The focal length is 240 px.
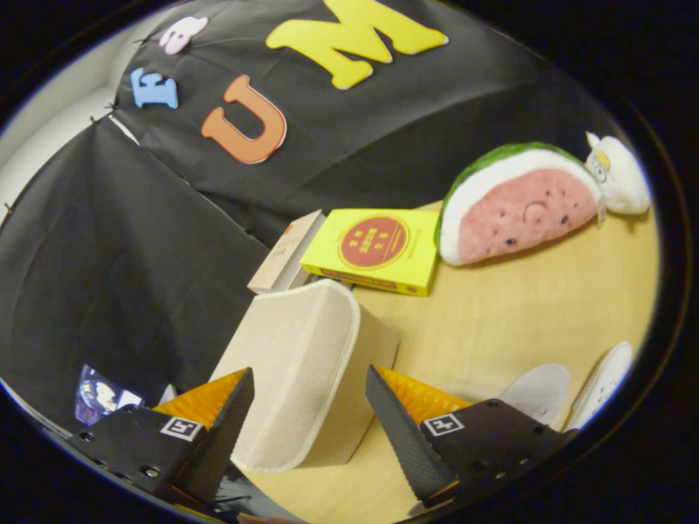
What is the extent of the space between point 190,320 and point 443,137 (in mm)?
1135

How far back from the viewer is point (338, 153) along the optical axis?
56.5cm

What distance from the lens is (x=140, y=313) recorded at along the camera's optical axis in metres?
0.660

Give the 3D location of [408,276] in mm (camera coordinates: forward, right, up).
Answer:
(353, 91, -26)

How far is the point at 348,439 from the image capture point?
7.70 inches

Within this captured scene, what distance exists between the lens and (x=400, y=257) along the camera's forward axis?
1.243ft

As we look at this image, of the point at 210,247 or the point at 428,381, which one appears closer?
the point at 428,381

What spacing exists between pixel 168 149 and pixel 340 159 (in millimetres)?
776

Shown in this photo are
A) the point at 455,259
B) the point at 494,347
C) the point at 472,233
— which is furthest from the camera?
the point at 455,259

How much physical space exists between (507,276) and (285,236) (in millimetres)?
547

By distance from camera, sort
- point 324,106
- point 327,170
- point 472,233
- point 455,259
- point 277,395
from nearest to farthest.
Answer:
point 277,395, point 472,233, point 455,259, point 324,106, point 327,170

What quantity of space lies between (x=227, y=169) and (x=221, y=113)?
0.853 ft

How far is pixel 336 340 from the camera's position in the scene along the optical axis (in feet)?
0.707

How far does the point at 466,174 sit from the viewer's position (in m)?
0.284

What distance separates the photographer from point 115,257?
0.601 m

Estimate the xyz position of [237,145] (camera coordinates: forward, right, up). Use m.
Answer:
(0.609, -0.345, 0.445)

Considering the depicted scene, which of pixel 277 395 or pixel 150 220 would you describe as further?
pixel 150 220

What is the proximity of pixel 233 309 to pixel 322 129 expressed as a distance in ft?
2.832

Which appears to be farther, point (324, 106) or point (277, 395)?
point (324, 106)

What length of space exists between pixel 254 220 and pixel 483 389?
958mm

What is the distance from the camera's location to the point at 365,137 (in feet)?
1.650

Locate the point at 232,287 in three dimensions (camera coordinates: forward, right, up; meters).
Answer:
(0.908, -0.495, -0.126)

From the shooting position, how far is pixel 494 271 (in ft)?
1.016
